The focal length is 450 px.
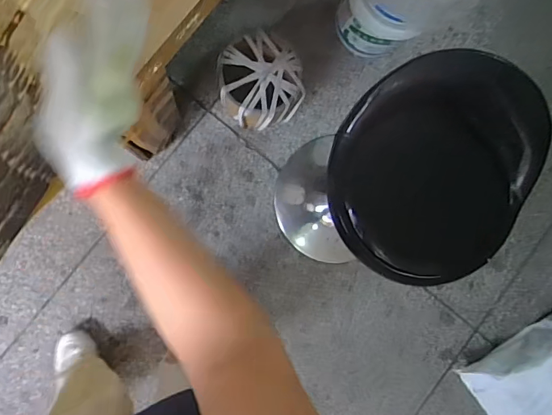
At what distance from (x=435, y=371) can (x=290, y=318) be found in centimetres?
49.1

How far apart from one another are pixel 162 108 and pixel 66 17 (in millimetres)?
658

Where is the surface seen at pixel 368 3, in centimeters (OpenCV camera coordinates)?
(22.5, -49.5, 108.5)

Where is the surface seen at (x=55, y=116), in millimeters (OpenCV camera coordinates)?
(-167, -69, 337)

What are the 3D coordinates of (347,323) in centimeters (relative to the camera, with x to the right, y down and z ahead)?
(21.5, 34.8, 133.2)

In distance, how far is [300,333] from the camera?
1330 millimetres

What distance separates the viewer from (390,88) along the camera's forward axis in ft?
2.352

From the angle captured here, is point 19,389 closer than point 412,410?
Yes

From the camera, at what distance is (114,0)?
0.327 meters

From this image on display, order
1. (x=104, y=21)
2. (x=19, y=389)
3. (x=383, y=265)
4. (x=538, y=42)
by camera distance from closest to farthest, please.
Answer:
1. (x=104, y=21)
2. (x=383, y=265)
3. (x=19, y=389)
4. (x=538, y=42)

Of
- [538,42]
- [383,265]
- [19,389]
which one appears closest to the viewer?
[383,265]

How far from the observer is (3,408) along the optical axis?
1.161 meters

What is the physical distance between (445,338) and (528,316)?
0.311m

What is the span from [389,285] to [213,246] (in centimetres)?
55.0

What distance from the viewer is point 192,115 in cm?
125.5

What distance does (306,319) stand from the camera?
1.322 metres

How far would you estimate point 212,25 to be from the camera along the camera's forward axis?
49.47 inches

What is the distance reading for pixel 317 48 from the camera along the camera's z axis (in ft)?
4.339

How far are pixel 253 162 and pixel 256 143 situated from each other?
5.5 cm

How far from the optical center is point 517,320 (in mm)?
1419

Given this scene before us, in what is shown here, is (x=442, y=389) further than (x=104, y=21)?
Yes

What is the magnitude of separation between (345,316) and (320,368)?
0.170 metres

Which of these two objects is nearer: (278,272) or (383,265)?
(383,265)
